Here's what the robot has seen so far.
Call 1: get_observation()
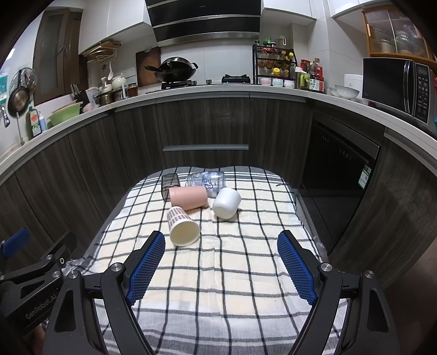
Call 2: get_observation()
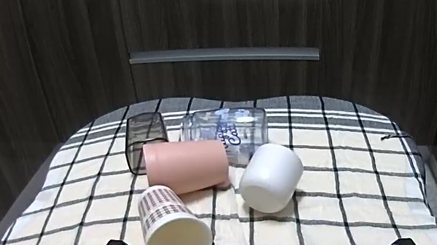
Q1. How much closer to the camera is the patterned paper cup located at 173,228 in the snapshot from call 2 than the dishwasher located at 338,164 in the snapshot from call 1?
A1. 0.263 m

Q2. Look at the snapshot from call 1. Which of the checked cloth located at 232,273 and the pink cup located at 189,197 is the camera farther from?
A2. the pink cup

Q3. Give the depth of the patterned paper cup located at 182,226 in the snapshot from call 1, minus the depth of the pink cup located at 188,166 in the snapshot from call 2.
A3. -0.100 m

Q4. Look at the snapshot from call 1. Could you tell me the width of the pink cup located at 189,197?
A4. about 0.068 m

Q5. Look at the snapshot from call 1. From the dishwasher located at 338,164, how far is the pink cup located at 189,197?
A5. about 0.662 m

